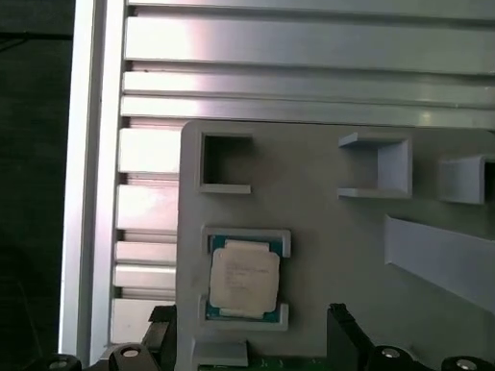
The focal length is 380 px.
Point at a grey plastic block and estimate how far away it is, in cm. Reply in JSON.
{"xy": [479, 179], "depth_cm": 22.0}
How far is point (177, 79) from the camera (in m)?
0.271
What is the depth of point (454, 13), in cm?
26.8
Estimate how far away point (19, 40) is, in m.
1.025
